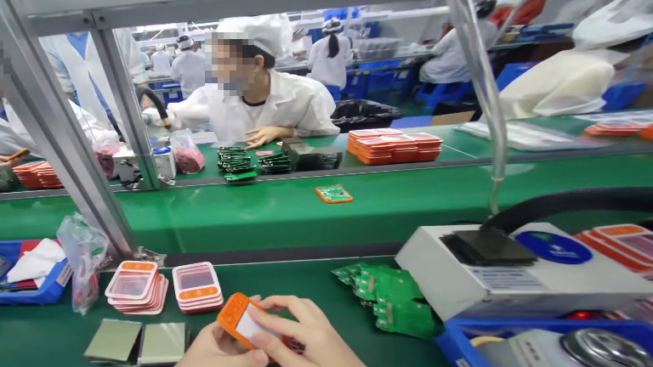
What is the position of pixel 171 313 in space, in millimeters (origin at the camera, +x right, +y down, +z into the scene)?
(-212, 257, 331)

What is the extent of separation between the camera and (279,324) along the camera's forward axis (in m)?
0.265

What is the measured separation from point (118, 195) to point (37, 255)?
0.410m

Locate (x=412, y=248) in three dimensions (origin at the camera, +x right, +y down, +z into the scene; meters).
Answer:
(0.115, 0.129, 0.479)

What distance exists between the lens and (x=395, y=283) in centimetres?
45.0

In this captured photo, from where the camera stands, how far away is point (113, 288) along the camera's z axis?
0.289m

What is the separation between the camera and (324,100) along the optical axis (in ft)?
3.432

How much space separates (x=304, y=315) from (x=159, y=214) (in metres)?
0.638

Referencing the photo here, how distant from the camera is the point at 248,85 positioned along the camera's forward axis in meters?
0.855

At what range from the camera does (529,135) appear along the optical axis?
1.216 m

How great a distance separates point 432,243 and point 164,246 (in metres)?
0.758

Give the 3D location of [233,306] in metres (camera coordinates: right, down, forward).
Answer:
(-0.089, 0.173, 0.263)

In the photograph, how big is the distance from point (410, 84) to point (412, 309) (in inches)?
209.68

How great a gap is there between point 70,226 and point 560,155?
1.201 m

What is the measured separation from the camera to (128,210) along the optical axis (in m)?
0.676

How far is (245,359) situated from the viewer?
0.727 feet

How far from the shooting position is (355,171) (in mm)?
911
